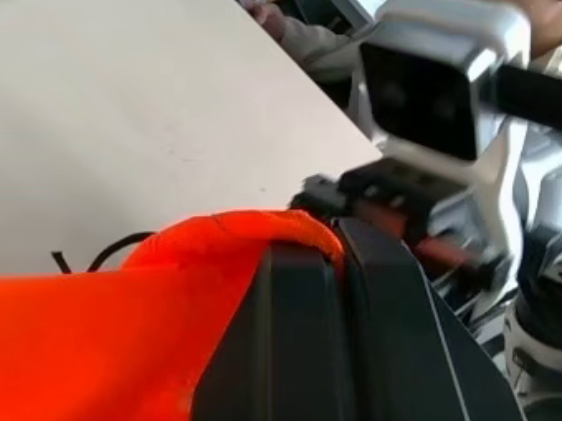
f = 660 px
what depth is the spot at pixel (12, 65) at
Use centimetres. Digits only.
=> 37.3
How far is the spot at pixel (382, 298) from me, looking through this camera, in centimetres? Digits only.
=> 7.3
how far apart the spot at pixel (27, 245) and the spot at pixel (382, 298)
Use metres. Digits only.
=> 0.260
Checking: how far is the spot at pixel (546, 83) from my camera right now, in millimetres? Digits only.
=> 175
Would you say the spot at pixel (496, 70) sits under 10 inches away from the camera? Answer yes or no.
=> Yes
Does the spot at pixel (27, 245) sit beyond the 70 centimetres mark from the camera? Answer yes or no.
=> No
